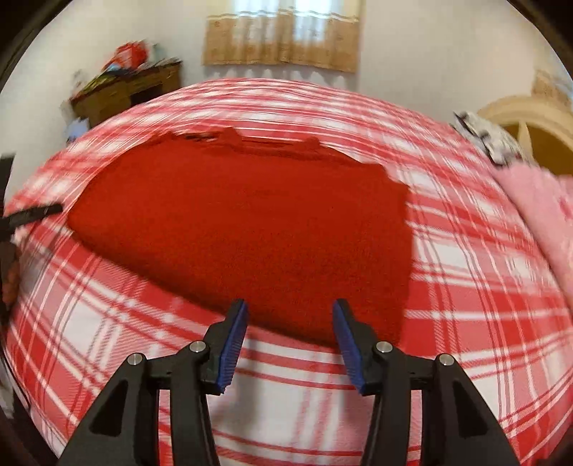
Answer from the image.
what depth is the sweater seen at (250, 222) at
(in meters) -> Approximately 0.187 meters.
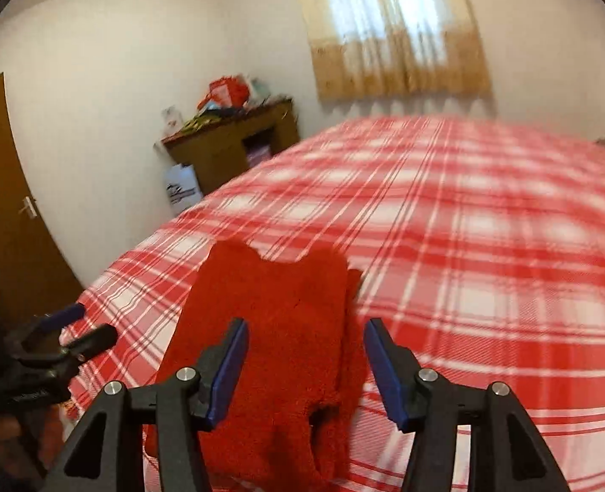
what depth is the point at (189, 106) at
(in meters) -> Approximately 1.963 meters.
